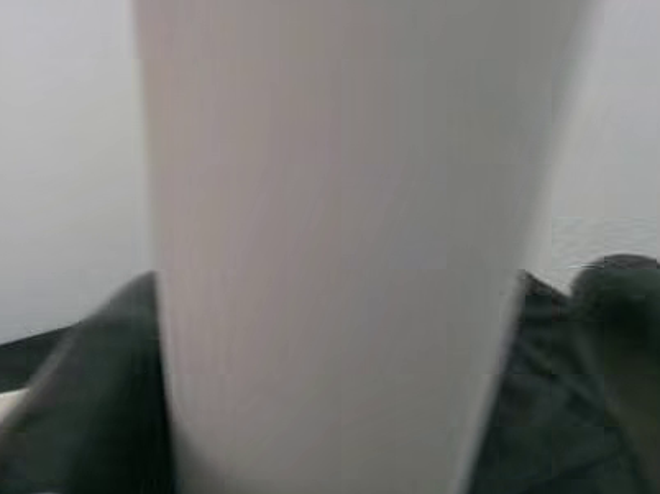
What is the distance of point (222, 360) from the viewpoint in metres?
0.061

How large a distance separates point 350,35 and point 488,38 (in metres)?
0.010

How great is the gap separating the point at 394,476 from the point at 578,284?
0.170ft

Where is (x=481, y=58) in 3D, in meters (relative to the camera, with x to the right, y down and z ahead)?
(0.012, -0.015, 0.051)

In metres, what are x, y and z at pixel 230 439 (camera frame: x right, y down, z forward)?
(-0.009, 0.018, 0.064)

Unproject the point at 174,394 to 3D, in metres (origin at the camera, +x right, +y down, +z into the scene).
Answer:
(-0.016, 0.015, 0.068)

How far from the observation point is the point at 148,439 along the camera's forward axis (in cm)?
6.5

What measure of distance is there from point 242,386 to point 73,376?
0.053 feet

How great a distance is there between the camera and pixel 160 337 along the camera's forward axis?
71 millimetres

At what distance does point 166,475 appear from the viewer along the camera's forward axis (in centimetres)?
6.9

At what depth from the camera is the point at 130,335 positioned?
0.226 feet

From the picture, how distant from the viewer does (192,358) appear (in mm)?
63

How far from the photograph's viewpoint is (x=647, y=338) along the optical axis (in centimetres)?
7.9

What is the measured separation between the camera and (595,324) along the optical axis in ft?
0.304

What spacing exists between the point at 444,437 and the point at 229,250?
28mm

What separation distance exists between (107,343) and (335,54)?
0.121 ft

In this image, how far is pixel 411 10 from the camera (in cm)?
4.9
